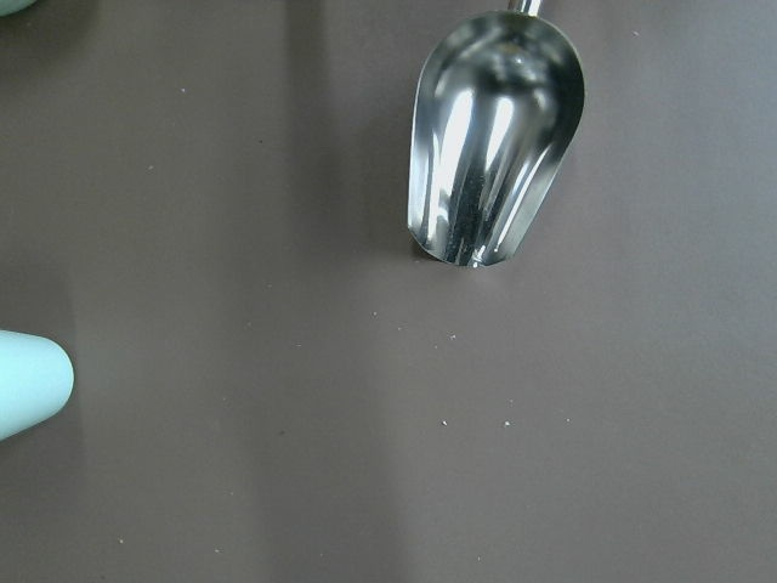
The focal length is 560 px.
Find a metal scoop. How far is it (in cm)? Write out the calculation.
Position in the image: (500, 96)
Opposite edges: (414, 125), (570, 139)
Size in the image = sqrt((570 - 414)^2 + (139 - 125)^2) = 157 px
Physical size ≈ 9.1 cm
Distance = focal length * physical size / size in the image = 560 * 9.1 / 157 = 32.5 cm
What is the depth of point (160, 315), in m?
0.376
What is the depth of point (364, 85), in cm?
37.0
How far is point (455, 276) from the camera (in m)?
0.362
